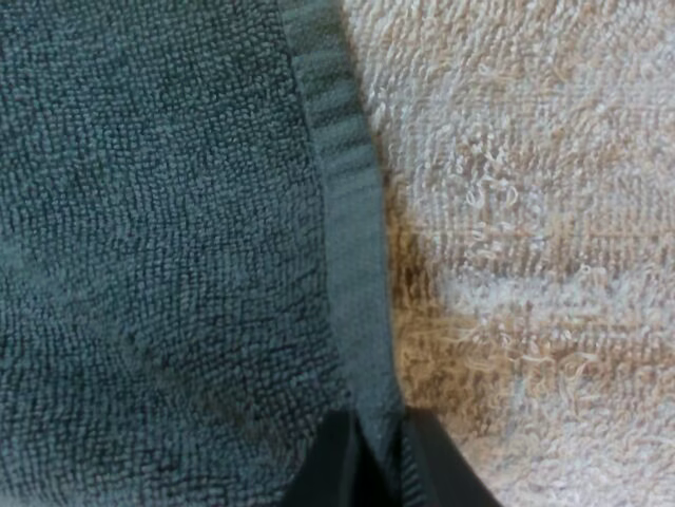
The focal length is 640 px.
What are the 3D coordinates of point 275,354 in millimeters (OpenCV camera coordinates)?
(-15, 20, 138)

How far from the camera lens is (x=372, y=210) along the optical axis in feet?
0.459

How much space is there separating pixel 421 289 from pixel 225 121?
60 millimetres

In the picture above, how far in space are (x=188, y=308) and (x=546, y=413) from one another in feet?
0.296

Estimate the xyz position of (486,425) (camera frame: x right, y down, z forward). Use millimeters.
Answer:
(35, 40, 161)

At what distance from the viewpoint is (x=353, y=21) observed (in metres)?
0.145

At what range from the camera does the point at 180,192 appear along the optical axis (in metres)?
0.143

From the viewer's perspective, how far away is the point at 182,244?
0.142 m

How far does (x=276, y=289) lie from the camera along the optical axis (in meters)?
0.139

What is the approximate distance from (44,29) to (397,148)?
0.081 metres

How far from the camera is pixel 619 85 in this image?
14.6 cm

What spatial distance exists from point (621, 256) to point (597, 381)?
3.1cm

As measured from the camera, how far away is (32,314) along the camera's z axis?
0.142m

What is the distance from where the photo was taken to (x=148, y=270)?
14.2 centimetres

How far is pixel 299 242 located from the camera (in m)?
0.140

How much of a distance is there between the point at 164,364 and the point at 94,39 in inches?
2.85

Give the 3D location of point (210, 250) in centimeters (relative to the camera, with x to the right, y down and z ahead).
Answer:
(-3.0, -0.3, 14.1)

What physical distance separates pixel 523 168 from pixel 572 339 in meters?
0.043
